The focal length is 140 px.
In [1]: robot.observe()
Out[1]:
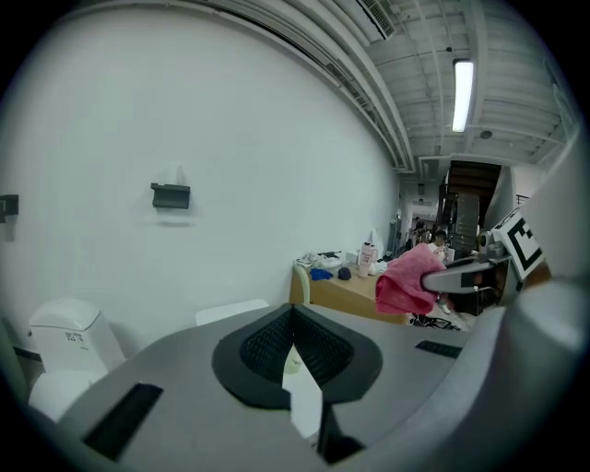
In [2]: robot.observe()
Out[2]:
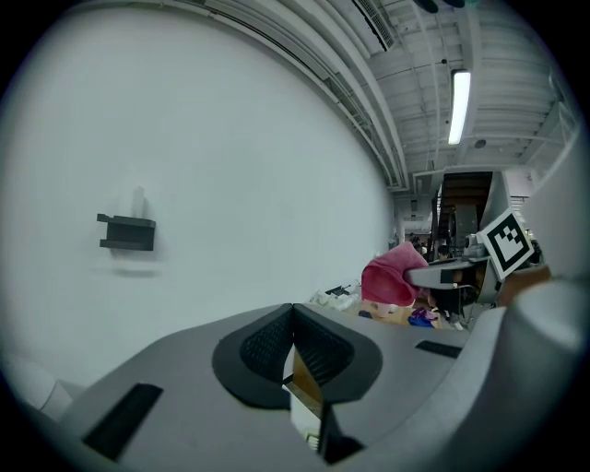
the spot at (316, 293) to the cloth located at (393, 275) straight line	75.0cm.
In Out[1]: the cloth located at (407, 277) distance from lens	16.4cm.
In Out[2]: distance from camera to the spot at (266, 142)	59.2cm.
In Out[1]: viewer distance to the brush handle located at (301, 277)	96.4cm.
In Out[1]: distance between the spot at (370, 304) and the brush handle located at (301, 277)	48.1cm.
